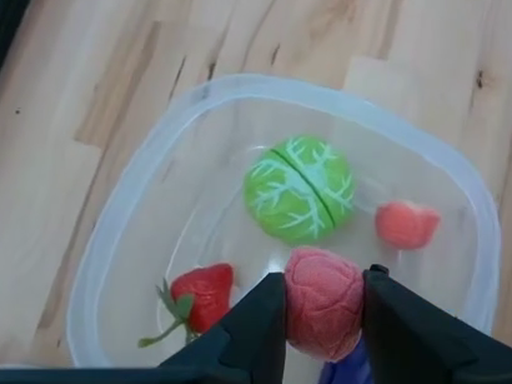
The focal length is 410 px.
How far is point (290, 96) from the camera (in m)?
0.190
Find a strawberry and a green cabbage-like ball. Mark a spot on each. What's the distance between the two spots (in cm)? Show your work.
Strawberry: at (195, 299), depth: about 18.6 cm
Green cabbage-like ball: at (297, 181), depth: about 17.5 cm
Offset across the image: about 7.1 cm
Depth offset = 18.6 - 17.5 = 1.1 cm
Distance = sqrt(offset across the image^2 + depth offset^2) = sqrt(7.1^2 + 1.1^2) = 7.2 cm
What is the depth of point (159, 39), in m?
0.258
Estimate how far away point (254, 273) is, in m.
0.216
